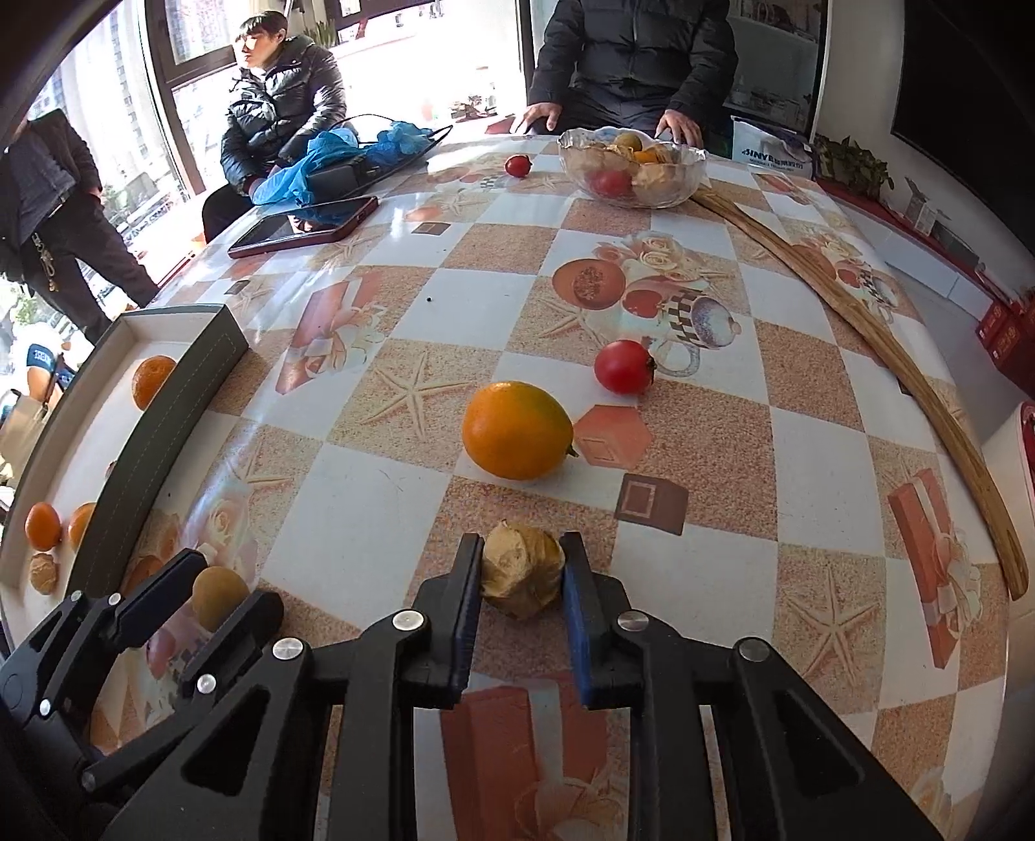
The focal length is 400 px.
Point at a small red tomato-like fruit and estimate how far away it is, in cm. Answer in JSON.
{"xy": [625, 367], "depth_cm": 15.1}
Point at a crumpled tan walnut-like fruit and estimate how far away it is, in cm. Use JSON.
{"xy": [521, 570], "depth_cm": 10.0}
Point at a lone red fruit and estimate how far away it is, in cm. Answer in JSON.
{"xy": [518, 165], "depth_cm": 30.5}
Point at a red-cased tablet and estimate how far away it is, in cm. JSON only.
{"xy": [305, 227], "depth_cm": 28.8}
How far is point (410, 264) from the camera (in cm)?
23.3
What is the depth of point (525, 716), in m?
0.101
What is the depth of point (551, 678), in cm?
10.7
